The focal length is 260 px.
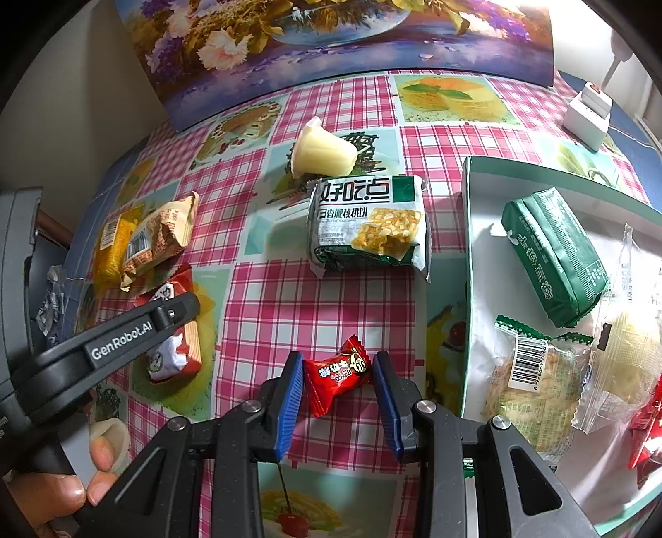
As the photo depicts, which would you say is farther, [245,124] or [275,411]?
[245,124]

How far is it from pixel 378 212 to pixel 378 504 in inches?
6.16

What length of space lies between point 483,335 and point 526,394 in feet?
0.13

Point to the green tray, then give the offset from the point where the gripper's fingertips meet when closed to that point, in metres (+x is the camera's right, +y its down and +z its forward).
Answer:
(469, 248), offset (0.059, -0.056, -0.028)

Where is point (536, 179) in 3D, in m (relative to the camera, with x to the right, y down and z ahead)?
(0.124, -0.069, 0.109)

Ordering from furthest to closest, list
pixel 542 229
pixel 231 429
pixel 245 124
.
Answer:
1. pixel 245 124
2. pixel 542 229
3. pixel 231 429

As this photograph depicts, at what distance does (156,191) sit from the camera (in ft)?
0.84

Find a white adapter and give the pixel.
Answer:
(587, 111)

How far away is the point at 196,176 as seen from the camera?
231 millimetres

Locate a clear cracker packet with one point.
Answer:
[529, 385]

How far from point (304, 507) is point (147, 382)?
0.531 feet

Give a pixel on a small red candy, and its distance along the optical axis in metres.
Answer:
[337,374], 0.112 metres

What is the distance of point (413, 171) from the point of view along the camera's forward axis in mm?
158

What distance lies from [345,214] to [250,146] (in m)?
0.17

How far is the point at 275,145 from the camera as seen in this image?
0.21 metres

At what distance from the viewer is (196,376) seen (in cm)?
15.2

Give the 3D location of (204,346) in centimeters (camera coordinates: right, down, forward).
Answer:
(-9.1, 3.8, 15.8)

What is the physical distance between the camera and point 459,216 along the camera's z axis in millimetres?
139

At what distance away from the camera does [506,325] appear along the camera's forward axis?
0.10m

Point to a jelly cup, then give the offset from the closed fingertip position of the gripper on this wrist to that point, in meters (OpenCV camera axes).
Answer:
(322,151), offset (-0.009, -0.128, 0.019)

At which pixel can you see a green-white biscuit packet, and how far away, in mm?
(368, 223), 122 mm

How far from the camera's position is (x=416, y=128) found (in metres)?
0.17

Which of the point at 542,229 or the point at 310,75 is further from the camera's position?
the point at 310,75
